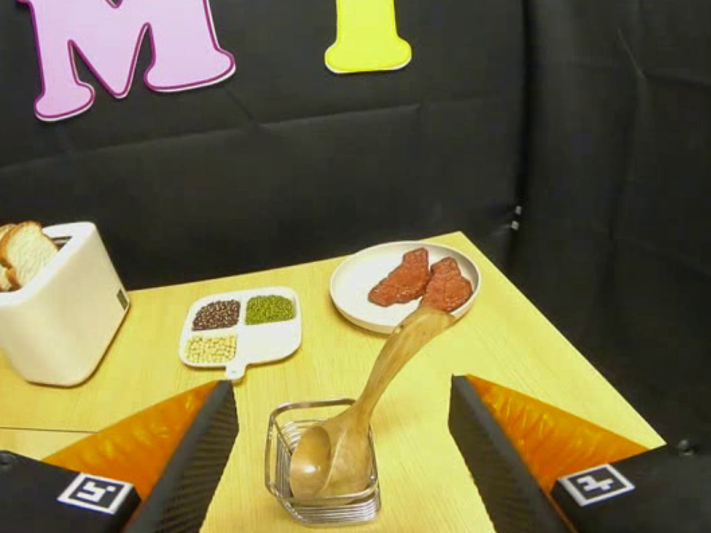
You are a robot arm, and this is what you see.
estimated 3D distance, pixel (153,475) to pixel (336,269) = 53 centimetres
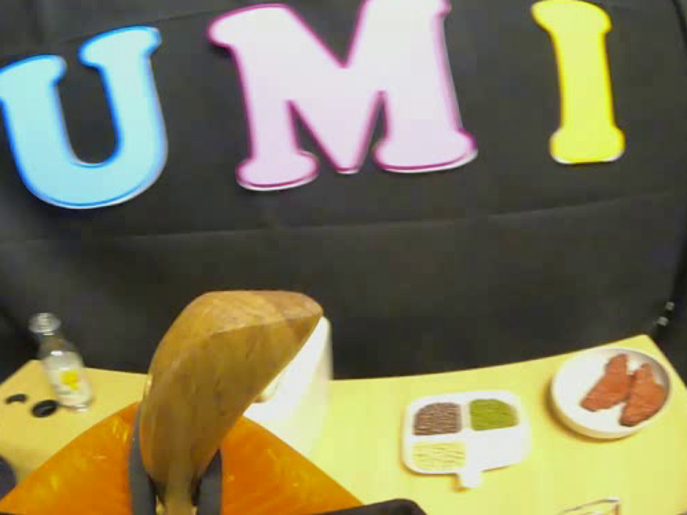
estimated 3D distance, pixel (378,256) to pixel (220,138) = 32 centimetres
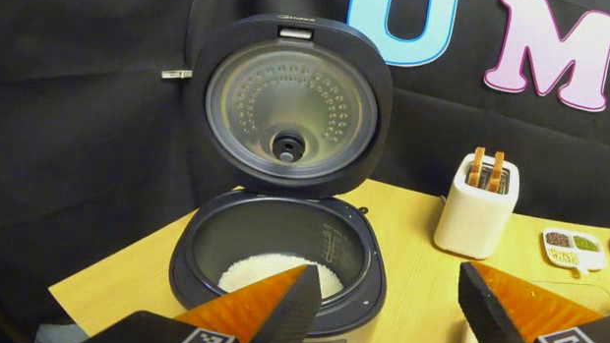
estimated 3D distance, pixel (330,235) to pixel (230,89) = 24 centimetres
